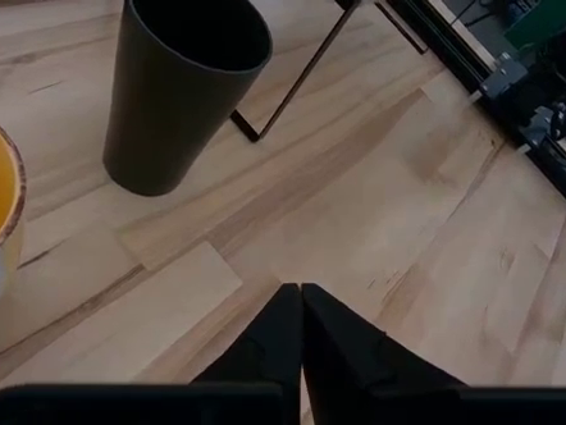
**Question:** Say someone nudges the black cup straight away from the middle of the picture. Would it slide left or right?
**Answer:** Left.

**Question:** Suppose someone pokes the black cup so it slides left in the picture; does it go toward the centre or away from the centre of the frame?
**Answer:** Away from the centre.

